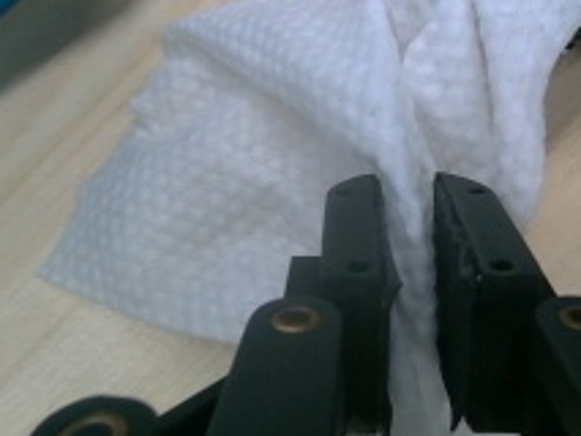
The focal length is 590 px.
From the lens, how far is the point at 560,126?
13.3 centimetres

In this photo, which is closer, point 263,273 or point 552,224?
point 263,273

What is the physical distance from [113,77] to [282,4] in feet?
0.17

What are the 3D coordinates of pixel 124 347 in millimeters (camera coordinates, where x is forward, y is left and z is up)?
(126, 34, -26)

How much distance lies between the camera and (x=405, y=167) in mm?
86

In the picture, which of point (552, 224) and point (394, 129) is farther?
point (552, 224)

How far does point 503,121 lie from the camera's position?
89mm

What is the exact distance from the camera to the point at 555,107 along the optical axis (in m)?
0.13

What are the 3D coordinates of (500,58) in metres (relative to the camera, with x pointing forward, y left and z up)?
(0.088, -0.033, 0.025)

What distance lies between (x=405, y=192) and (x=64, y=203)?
81mm

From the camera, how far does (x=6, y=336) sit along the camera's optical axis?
0.13 meters

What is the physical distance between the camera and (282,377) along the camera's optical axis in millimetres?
58

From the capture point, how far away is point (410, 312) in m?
0.09

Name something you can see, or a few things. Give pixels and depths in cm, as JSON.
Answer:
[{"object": "white textured wipe", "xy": [372, 94], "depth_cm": 8.6}]

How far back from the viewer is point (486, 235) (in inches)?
2.95

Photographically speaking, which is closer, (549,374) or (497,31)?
(549,374)

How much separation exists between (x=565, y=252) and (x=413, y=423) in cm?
6.0

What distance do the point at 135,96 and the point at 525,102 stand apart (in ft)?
0.29
